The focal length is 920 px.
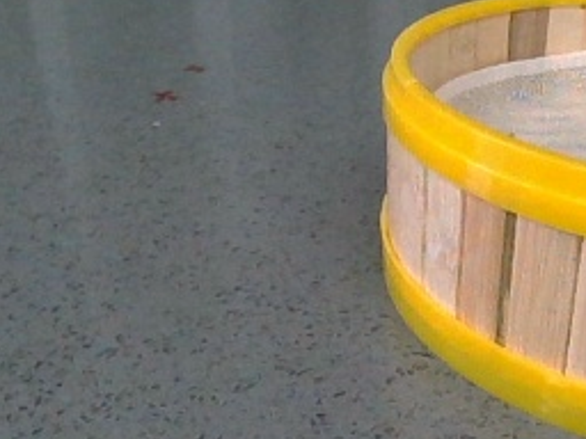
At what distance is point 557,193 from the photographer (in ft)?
0.646

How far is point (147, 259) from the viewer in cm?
31.2

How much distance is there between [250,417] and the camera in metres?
0.229

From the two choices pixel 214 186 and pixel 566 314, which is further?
pixel 214 186

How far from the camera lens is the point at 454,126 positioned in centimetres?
22.2

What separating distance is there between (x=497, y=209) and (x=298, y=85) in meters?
0.284

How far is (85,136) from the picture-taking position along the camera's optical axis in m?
0.421

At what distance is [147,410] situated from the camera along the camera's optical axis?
0.234 meters

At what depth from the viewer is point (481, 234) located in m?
0.219

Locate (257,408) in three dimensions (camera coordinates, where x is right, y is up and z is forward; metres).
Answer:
(-0.009, -0.048, 0.232)

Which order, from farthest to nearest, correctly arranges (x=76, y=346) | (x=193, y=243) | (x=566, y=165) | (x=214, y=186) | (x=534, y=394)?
(x=214, y=186), (x=193, y=243), (x=76, y=346), (x=534, y=394), (x=566, y=165)

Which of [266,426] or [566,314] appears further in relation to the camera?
[266,426]

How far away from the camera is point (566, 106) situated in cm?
34.8

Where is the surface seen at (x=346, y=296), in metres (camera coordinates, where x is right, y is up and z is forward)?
(0.017, -0.024, 0.283)

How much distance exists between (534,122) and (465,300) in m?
0.127

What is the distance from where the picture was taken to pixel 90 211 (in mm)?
348

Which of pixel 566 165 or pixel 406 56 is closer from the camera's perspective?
pixel 566 165

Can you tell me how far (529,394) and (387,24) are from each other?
43.0 centimetres

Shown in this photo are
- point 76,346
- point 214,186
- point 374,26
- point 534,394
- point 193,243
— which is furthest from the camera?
point 374,26

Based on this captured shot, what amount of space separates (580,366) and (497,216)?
0.041 metres

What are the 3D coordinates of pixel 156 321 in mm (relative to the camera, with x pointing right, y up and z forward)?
(-39, -30, 274)

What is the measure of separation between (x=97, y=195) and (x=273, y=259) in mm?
86

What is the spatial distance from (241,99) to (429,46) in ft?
0.564
